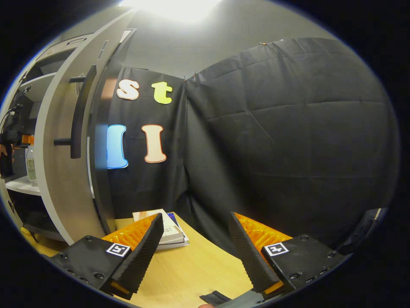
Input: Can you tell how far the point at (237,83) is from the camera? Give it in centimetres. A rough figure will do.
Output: 78
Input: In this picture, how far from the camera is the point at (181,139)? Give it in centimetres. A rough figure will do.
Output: 109
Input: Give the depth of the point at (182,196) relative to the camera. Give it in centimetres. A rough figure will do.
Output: 100
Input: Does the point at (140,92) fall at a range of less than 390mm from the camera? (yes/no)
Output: no
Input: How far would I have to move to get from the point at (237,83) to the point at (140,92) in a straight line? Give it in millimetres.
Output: 740
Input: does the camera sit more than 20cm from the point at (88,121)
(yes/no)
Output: yes
